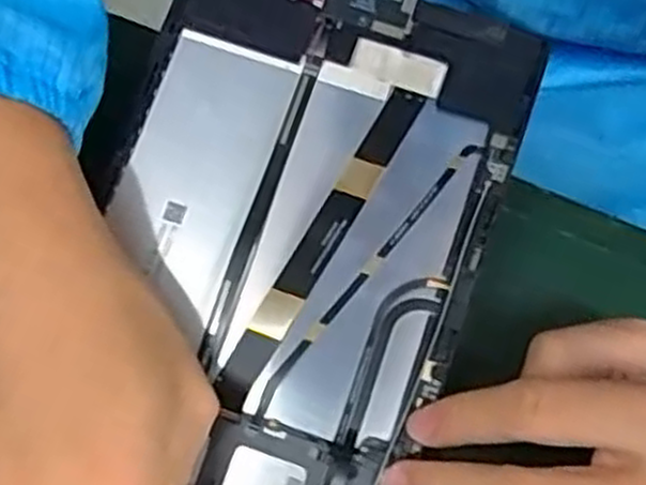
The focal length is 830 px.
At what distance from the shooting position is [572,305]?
33.9 centimetres

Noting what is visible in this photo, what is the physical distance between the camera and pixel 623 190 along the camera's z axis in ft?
1.662

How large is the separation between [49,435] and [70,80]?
5.03 inches

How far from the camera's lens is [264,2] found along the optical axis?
13.59 inches

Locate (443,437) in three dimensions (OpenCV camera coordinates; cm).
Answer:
(4.2, 6.8, 28.5)

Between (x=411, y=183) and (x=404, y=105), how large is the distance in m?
0.033

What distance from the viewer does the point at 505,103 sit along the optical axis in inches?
13.12

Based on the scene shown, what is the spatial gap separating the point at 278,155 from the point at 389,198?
0.156 feet

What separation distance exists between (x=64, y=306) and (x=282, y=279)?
0.088 metres

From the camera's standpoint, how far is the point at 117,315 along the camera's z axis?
0.266m

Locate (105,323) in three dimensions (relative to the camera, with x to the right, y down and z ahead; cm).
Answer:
(-6.9, 2.6, 26.1)

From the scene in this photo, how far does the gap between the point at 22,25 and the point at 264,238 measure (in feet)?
0.374

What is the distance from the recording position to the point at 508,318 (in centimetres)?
34.0

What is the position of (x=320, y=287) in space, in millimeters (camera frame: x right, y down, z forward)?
(-1, 18, 316)

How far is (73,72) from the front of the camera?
0.981ft

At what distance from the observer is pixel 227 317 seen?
31.2 cm

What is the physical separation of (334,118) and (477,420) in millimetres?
134

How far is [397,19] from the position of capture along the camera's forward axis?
1.122 ft
